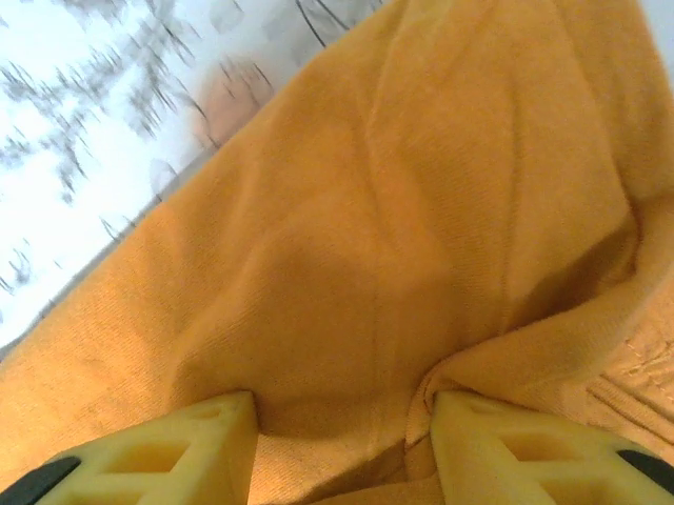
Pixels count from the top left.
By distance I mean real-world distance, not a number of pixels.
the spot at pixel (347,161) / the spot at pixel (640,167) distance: 2.2 inches
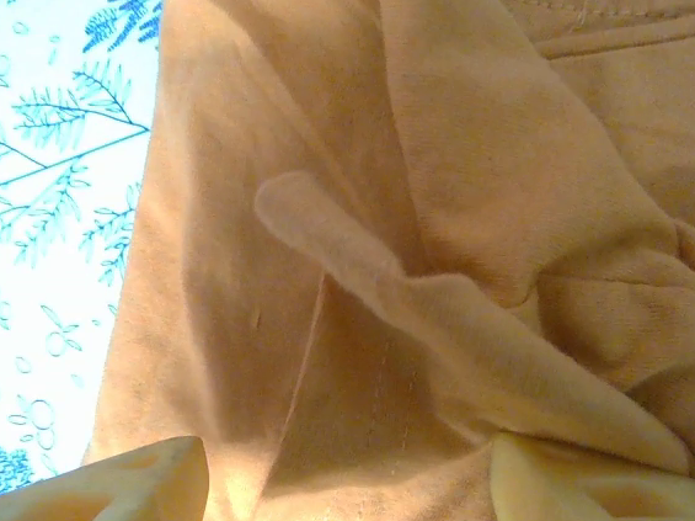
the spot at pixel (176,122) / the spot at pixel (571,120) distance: 3.5 inches
